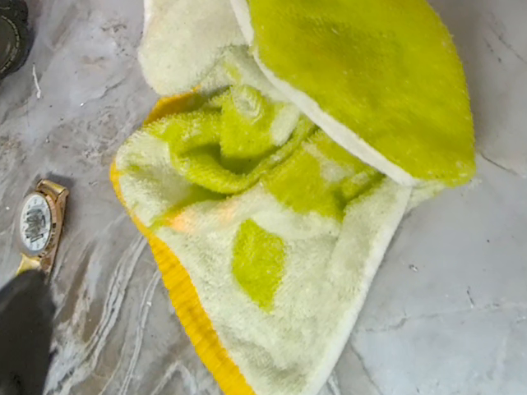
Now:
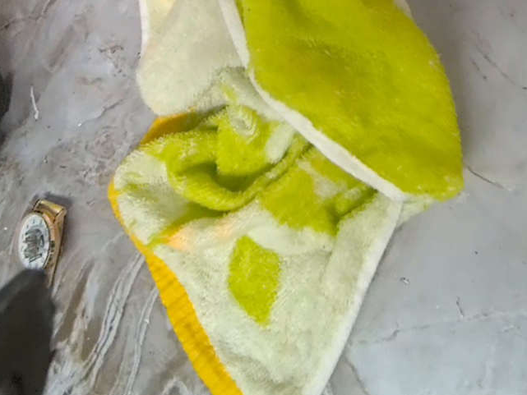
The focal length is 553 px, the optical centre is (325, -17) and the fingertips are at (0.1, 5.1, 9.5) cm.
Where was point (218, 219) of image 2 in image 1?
[221, 202]
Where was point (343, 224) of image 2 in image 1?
[350, 209]
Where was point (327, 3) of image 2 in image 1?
out of view
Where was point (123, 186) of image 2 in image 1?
[125, 166]
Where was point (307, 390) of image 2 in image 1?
[311, 377]
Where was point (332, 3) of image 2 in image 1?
out of view
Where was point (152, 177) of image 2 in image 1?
[154, 158]
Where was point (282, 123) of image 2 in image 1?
[287, 104]
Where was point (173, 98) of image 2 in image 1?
[176, 78]
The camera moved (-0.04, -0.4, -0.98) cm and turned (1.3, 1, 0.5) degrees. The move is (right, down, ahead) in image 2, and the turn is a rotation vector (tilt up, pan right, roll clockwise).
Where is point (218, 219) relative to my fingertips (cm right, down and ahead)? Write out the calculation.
Match in image 1: (221, 202)
Lens distortion: small
With the camera's turn undone = (221, 202) rotated by (-1.3, -1, -0.5) degrees = (212, 218)
Shift in x = 212 - 218 = -6 px, too small to triangulate
Depth by eye: about 24.6 cm
Right of the camera: about -4.8 cm
Down from the camera: about 9.8 cm
Offset = (right, down, depth) - fingertips = (-4.8, 9.8, 24.6) - (0.1, 5.1, 9.5) = (-4.9, 4.7, 15.1) cm
Between the fingers? no
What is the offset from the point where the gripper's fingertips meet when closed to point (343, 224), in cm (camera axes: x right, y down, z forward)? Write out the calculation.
Match in image 1: (350, 209)
Lens distortion: small
With the camera's turn undone = (350, 209) rotated by (-1.3, -1, -0.5) degrees = (343, 223)
Shift in y = 223 - 224 = -1 px, too small to triangulate
Depth by eye: about 23.7 cm
Right of the camera: about 0.7 cm
Down from the camera: about 9.7 cm
Offset = (right, down, depth) - fingertips = (0.7, 9.7, 23.7) - (0.1, 5.1, 9.5) = (0.6, 4.6, 14.2) cm
Between the fingers? no
